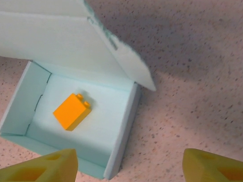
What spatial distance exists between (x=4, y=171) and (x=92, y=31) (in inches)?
3.21

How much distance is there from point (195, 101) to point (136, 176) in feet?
0.36

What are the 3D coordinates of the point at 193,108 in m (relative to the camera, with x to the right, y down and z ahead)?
(0.084, 0.021, 0.201)

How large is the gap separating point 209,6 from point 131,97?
17.4 centimetres

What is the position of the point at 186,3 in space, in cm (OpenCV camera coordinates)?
(9.3, -12.5, 24.7)

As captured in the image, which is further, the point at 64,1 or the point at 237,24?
the point at 237,24

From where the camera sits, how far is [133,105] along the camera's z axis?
18.9 cm

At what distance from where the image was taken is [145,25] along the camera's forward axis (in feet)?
0.83

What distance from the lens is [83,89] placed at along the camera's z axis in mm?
248

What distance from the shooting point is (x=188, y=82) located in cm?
21.1

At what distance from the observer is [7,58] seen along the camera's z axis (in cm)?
31.3

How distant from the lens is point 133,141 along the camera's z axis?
8.22 inches

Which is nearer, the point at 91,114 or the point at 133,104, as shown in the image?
the point at 133,104

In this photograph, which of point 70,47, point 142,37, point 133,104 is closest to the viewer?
point 70,47

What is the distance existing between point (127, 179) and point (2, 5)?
0.19 m

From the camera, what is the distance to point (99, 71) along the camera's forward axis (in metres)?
0.19

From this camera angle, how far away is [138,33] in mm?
254
